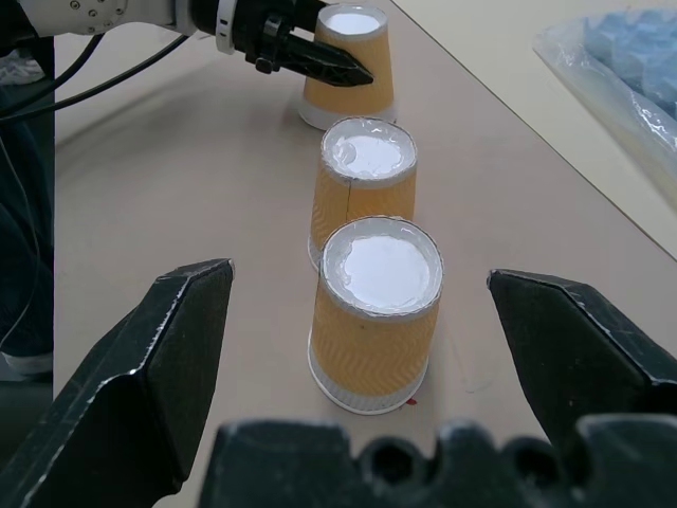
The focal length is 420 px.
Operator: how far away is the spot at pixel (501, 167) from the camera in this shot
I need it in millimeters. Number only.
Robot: 357
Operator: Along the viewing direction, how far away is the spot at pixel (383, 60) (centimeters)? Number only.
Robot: 32.8
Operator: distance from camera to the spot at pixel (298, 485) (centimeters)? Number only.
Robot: 4.5
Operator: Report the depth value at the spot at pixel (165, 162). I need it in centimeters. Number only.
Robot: 34.2
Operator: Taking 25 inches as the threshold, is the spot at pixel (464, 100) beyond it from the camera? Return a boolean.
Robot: false
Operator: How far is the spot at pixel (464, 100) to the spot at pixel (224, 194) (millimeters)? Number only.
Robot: 262
